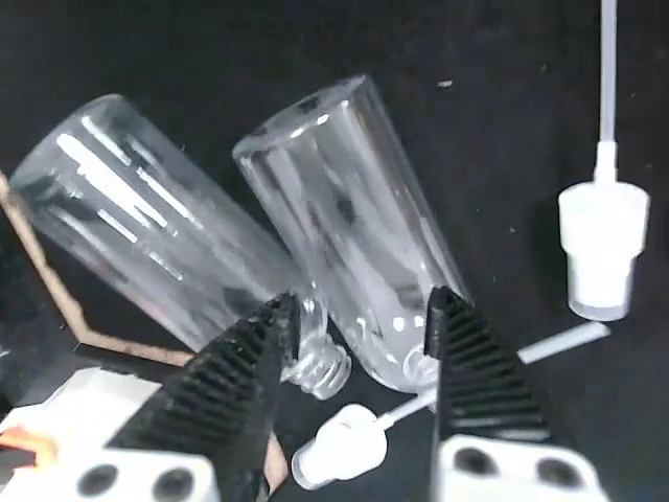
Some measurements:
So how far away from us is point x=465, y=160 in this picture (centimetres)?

15.8cm.

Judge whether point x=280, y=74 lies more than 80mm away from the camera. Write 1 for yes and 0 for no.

1

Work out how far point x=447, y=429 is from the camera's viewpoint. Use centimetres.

8.6cm.

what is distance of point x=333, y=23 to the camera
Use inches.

5.6in.

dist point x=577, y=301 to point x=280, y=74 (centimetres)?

12.9cm.

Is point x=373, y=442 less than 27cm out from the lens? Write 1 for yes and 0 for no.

1

